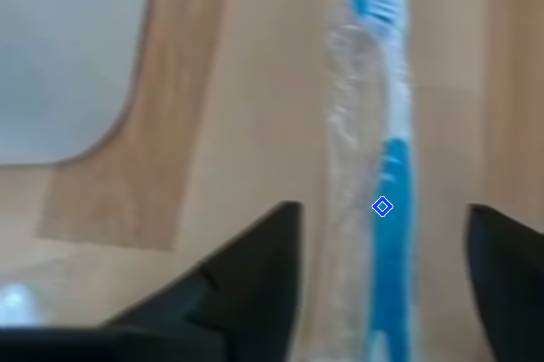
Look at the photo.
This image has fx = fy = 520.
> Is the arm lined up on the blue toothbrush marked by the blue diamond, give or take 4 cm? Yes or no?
yes
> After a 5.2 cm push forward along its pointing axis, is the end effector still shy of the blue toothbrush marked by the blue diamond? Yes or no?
no
